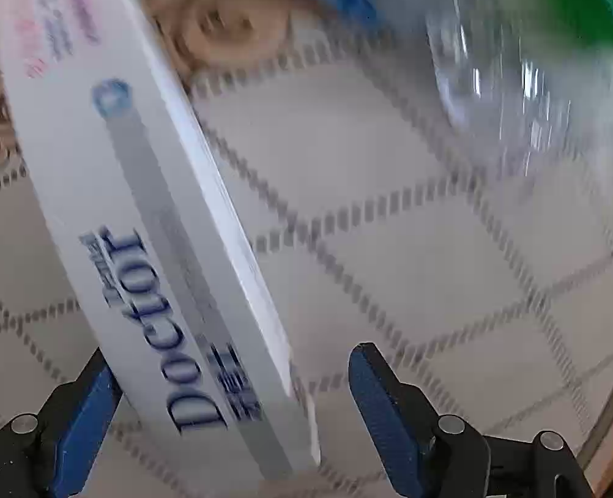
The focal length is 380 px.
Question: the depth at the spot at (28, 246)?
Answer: ~0.11 m

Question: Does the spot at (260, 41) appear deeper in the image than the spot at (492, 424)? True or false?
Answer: False

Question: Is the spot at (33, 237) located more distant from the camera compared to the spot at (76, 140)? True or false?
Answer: True

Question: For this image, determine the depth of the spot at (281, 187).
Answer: ~0.12 m

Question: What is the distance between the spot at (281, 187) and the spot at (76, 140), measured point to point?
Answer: ~0.06 m

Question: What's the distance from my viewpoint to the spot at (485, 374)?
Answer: ~0.13 m

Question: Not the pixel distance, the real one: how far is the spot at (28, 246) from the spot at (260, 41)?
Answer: ~0.11 m

